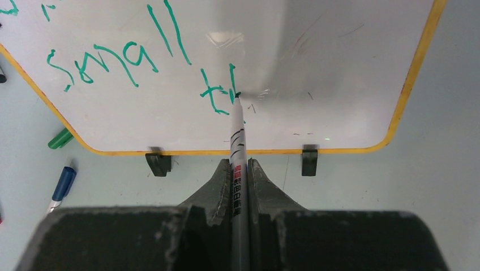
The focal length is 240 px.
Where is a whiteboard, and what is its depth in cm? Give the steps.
Pixel: (135, 66)
Edge pixels: (24, 77), (415, 77)
Apparent span = 415 − 24 = 391 px
Physical span ≈ 30.8 cm
Distance = focal length × physical span / apparent span = 240 × 30.8 / 391 = 18.9 cm
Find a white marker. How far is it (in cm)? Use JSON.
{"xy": [235, 162], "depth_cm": 12.7}
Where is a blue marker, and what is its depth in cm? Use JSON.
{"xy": [69, 173], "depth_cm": 29.0}
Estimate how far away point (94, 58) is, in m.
0.186
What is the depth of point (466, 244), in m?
0.214
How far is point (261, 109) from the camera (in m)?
0.205
